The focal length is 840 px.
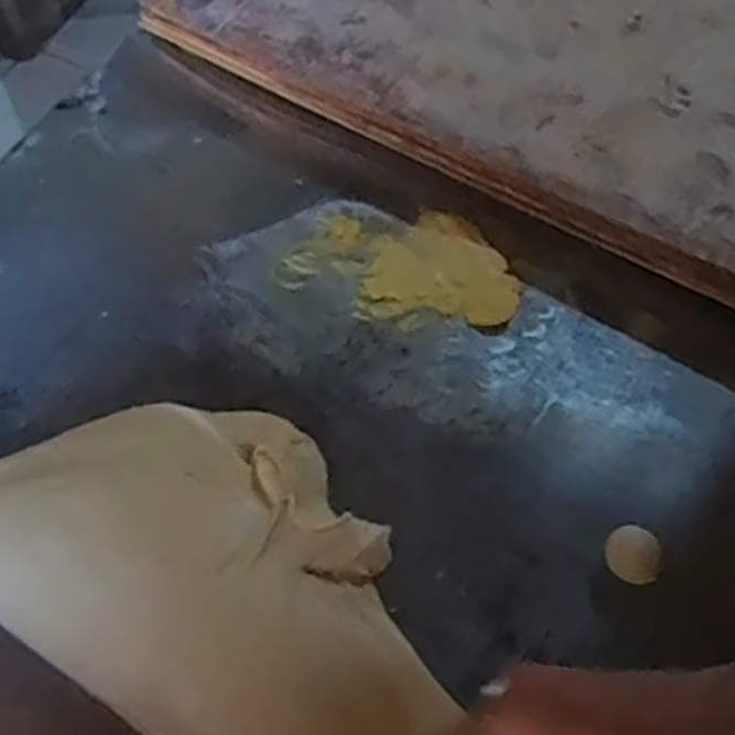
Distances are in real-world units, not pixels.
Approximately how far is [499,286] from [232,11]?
31.6 centimetres

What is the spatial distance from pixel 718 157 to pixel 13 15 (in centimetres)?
177.9

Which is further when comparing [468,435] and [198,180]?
[198,180]

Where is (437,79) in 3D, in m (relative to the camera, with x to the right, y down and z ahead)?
(0.053, -0.218, 0.637)

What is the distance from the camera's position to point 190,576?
1.534 feet

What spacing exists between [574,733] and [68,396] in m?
0.401

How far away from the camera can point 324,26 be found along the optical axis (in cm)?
67.0

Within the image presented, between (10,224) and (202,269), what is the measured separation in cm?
15.0

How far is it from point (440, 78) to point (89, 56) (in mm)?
1538

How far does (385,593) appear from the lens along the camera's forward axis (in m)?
0.508

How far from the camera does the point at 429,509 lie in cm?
53.0

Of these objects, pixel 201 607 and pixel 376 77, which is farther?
pixel 376 77

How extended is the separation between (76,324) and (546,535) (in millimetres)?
350

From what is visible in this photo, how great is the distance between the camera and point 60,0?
1920mm

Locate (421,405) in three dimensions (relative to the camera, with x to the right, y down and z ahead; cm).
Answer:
(3.6, 2.5, 55.7)

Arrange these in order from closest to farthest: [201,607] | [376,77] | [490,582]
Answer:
[201,607] < [490,582] < [376,77]

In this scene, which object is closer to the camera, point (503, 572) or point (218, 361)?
point (503, 572)

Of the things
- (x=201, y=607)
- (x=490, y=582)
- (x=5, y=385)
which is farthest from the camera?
(x=5, y=385)

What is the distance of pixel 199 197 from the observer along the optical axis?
2.102 feet

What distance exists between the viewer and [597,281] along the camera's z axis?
636 millimetres

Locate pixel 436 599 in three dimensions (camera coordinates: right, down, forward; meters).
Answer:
(0.042, 0.140, 0.507)

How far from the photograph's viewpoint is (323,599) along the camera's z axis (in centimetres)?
48.1

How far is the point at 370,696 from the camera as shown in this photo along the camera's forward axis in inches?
18.07
